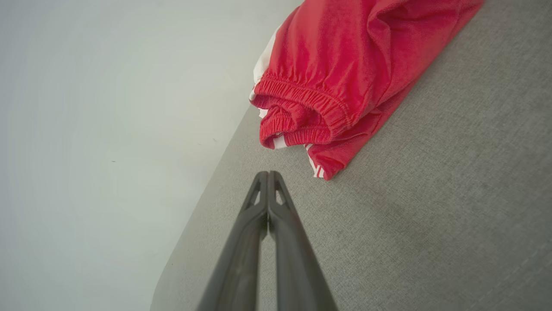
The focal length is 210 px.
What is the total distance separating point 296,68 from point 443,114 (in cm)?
10.3

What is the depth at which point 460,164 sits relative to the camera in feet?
0.402

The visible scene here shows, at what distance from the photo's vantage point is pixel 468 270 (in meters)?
0.114

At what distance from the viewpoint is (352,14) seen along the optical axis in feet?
0.433

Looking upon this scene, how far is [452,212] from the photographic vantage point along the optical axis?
0.122m

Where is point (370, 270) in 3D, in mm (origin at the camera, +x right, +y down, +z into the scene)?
(67, 81, 148)

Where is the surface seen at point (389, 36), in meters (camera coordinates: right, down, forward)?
(0.069, -0.071, 0.125)

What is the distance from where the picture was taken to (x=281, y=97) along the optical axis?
160 millimetres

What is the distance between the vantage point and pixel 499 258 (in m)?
0.106

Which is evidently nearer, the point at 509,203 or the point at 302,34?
the point at 509,203

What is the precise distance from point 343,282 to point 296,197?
0.077 m

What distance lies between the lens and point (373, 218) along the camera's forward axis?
0.151 meters

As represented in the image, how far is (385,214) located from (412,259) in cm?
3.0

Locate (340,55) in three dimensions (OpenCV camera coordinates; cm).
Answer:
(4.4, -6.6, 14.0)

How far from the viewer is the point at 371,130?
15.4cm

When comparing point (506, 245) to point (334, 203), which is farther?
point (334, 203)

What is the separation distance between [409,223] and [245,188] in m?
0.190

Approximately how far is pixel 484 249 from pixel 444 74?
0.108 metres

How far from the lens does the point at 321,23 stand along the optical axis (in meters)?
0.140

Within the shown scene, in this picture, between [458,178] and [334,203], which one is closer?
[458,178]

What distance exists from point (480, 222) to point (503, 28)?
0.376ft
